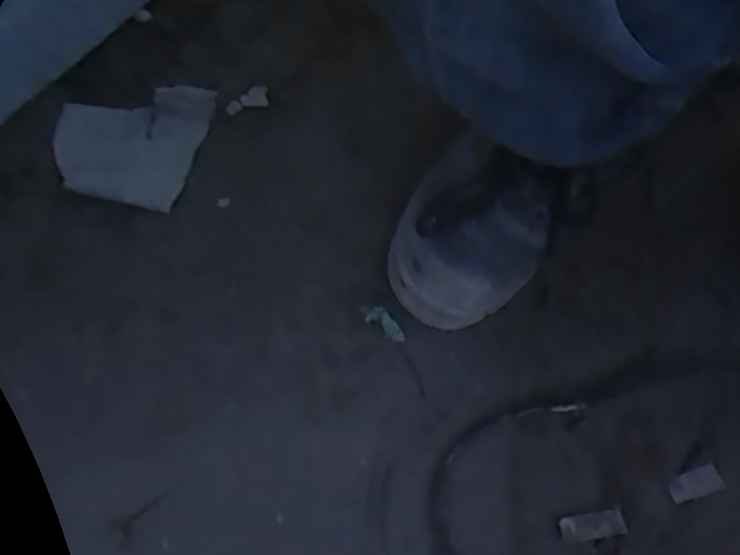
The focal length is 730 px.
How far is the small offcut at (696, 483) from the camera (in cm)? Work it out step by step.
Opposite edges: (669, 493), (719, 474)
True size ≈ 3.8 cm
Apparent size = √((719 - 669)² + (493 - 474)²) = 53 px
Depth = focal length × true size / apparent size = 730 × 3.8 / 53 = 52.3 cm
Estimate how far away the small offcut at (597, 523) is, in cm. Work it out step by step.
Opposite edges: (560, 532), (624, 521)
True size ≈ 4.6 cm
Apparent size = √((624 - 560)² + (532 - 521)²) = 65 px
Depth = focal length × true size / apparent size = 730 × 4.6 / 65 = 51.7 cm
